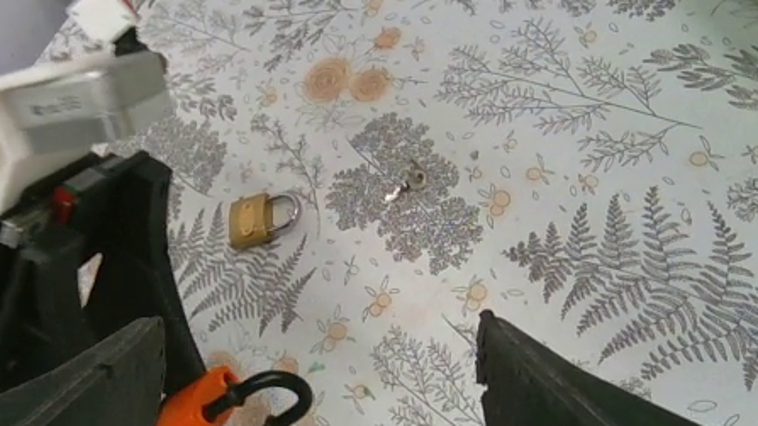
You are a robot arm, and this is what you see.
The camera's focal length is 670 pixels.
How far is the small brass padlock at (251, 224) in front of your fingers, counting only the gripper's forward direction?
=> About 0.239 meters.
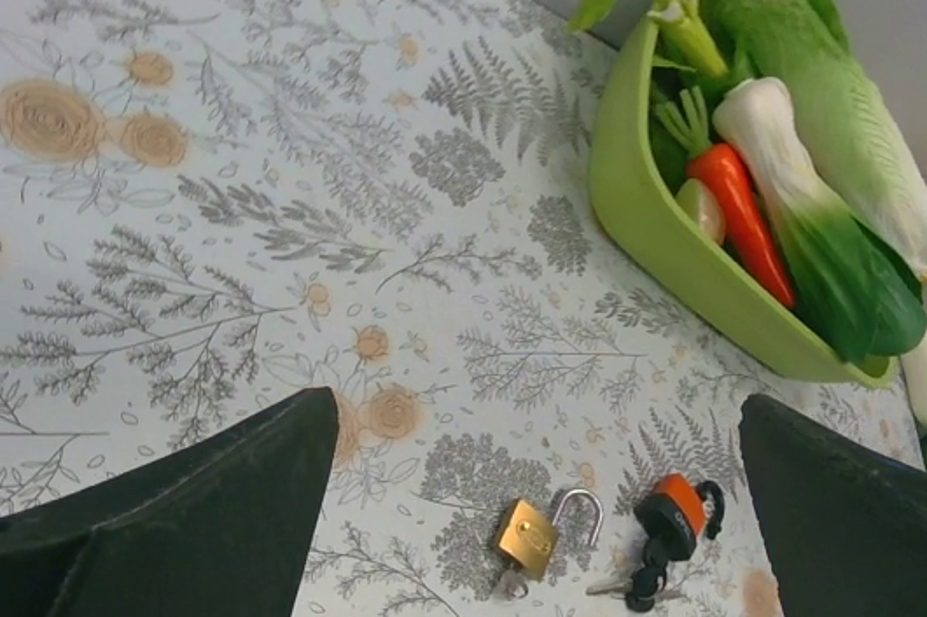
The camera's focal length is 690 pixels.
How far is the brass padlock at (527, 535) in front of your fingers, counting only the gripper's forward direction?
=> About 0.073 meters.
